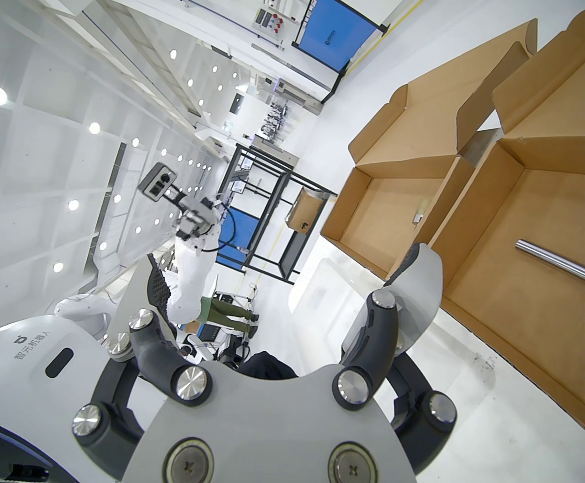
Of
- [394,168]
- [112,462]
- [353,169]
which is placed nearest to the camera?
[112,462]

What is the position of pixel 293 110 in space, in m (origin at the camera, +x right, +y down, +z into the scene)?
(0.310, -2.746, 4.829)

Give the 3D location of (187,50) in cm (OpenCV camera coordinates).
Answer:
(-183.2, -364.1, 422.2)

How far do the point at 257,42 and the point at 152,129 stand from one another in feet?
8.97

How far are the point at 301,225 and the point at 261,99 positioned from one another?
493.7 centimetres

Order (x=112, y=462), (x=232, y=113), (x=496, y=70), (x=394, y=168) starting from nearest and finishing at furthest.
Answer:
(x=112, y=462) → (x=496, y=70) → (x=394, y=168) → (x=232, y=113)

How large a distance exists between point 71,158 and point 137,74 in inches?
65.94

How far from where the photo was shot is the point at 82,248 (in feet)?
12.89

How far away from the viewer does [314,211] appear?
1.45 metres

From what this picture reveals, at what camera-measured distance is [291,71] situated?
3.71 m

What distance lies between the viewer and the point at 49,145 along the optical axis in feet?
9.29

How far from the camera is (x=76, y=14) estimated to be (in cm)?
219.9

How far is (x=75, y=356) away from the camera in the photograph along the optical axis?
0.40 meters

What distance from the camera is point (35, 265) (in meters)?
3.16

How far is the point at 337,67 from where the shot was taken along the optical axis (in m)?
3.65

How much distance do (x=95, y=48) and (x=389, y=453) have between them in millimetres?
4748

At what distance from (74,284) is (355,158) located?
5.37 m

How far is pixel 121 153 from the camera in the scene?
4.13 m

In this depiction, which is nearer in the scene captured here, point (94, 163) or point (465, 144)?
point (465, 144)

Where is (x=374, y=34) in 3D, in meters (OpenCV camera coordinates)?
(1.404, -2.911, 2.994)

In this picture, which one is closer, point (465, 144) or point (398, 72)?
point (465, 144)

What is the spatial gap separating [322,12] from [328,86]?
3.760 ft
